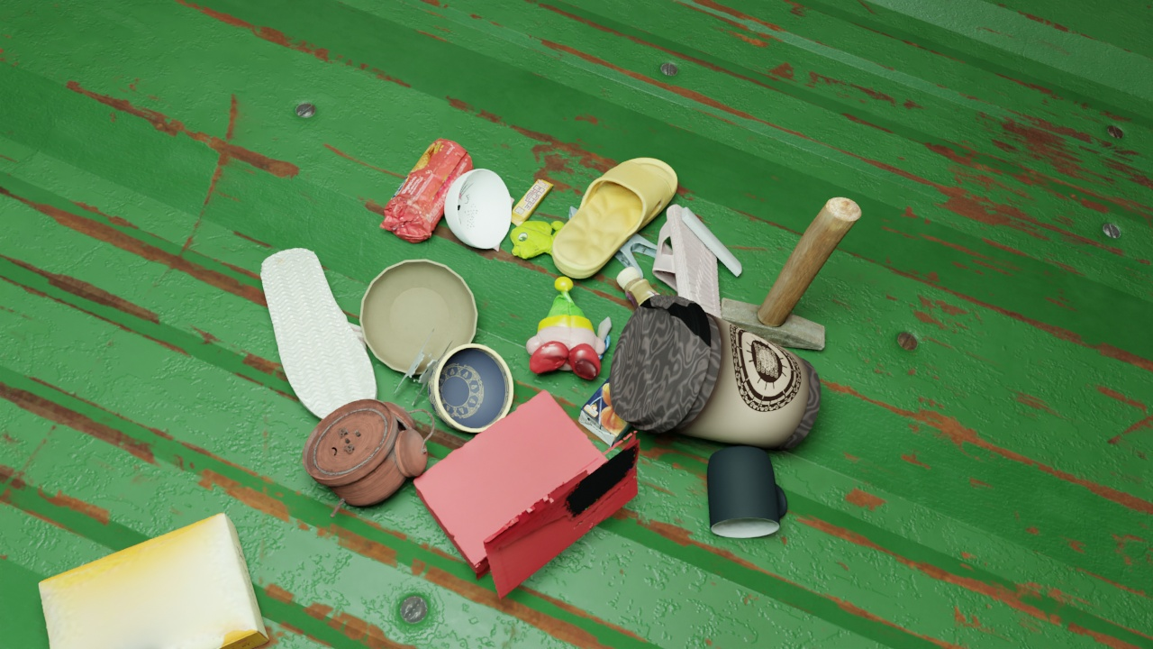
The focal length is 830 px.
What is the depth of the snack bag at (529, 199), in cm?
126.8
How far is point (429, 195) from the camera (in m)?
1.179
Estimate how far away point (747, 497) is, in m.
1.006
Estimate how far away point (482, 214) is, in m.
1.180
